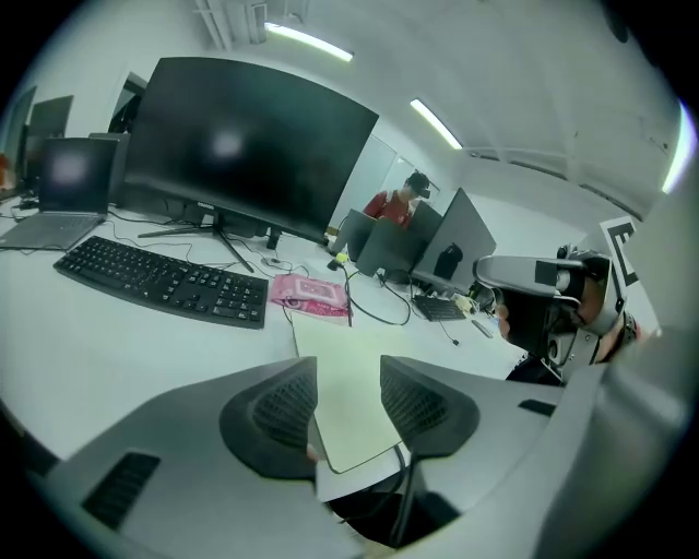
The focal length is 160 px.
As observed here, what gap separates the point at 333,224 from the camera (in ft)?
10.403

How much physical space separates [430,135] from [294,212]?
14.254 ft

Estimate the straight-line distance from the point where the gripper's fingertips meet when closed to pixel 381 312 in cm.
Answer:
38.6

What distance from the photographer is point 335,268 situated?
1.721ft

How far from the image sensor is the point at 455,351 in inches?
17.94

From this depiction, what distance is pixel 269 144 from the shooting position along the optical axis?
29.0 centimetres

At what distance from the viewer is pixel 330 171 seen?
0.356 metres

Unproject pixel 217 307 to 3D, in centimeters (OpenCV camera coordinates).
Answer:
(-19.8, 4.7, 21.1)

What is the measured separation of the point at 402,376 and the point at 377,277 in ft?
2.117

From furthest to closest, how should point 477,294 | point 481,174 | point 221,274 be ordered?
point 481,174, point 477,294, point 221,274

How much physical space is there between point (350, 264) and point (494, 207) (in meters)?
4.051

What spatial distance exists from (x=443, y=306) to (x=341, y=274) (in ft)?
1.849

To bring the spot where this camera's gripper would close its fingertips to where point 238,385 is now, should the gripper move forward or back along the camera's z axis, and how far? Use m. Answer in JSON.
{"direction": "back", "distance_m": 0.050}

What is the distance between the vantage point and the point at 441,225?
533 mm

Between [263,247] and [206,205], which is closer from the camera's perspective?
[206,205]

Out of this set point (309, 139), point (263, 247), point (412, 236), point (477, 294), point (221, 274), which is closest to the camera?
point (221, 274)

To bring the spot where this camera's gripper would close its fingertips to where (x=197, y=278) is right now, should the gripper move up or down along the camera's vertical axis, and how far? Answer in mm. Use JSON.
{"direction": "up", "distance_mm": 49}

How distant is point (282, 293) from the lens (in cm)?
31.8

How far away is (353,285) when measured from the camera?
0.568 metres

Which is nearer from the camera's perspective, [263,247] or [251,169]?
[251,169]

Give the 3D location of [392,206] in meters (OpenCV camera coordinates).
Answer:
(0.385, -0.609, 1.364)

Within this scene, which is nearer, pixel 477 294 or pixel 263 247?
pixel 263 247

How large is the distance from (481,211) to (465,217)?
3708 millimetres

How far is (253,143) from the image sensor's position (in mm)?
279

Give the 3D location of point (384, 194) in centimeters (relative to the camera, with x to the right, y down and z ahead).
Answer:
(32.7, -73.6, 139.0)

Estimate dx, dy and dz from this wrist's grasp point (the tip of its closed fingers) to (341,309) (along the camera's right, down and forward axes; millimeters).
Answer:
(-24, 21, 253)

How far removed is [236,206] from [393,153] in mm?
3598
